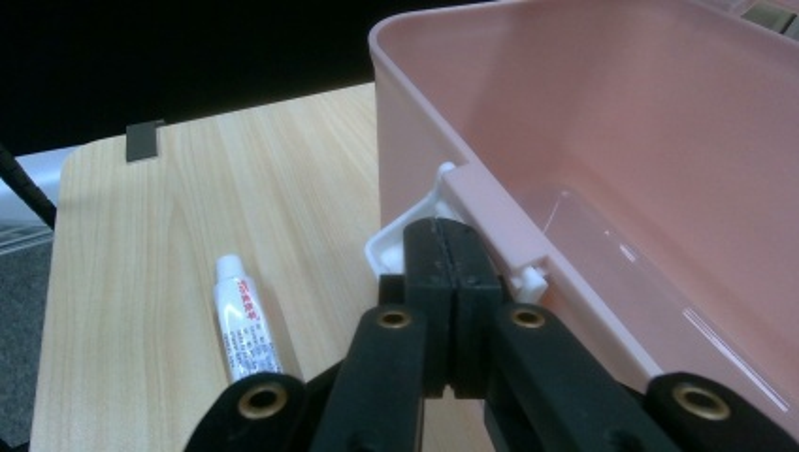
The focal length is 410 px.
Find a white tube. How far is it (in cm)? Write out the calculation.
Location: (247, 341)
Endpoints: (220, 321), (262, 311)
Span in pixels = √((262 - 220)² + (321 - 311)²) = 43 px
Real span ≈ 2.0 cm
Distance = focal length × real span / span in pixels = 410 × 2.0 / 43 = 19.1 cm
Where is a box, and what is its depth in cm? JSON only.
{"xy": [605, 110], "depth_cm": 23.9}
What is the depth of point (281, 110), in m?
0.337
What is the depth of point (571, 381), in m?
0.056
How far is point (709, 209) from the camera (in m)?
0.208
